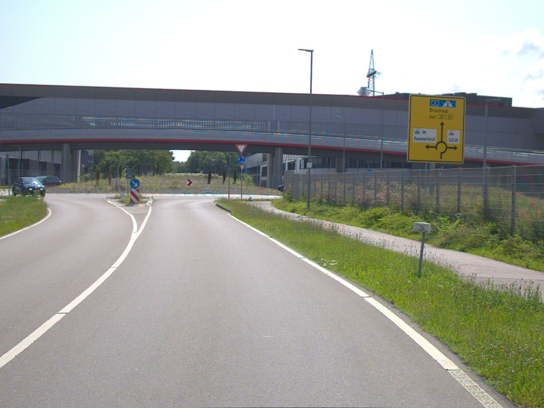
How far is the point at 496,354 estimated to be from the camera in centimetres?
1010

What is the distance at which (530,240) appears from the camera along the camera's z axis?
82.6ft

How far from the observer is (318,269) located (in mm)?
19899

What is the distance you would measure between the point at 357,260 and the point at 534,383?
12.0 m

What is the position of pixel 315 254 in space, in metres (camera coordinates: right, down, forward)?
(0.88, 1.02, 23.48)

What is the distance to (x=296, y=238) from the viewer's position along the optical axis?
28.8 metres

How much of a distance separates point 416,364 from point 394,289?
578cm

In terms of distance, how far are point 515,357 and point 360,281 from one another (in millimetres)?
8231

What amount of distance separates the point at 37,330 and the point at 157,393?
12.9 feet

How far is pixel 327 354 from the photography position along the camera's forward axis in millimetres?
10399

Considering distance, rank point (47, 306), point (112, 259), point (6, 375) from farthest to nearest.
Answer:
1. point (112, 259)
2. point (47, 306)
3. point (6, 375)

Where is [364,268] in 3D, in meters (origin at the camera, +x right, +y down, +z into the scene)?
(1.51, 1.05, 18.96)

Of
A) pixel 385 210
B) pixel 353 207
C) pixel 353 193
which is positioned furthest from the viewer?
pixel 353 193

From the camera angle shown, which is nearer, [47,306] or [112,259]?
[47,306]

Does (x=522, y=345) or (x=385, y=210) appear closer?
(x=522, y=345)

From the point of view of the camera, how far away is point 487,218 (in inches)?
1178

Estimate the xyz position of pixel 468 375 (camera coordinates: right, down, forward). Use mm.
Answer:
(1538, 1338, 9128)

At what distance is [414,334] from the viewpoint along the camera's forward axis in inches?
455

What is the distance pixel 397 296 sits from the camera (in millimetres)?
14950

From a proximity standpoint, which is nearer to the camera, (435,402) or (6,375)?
(435,402)

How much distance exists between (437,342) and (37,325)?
4.26 meters

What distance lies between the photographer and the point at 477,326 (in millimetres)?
11754

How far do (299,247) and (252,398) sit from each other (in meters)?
17.7
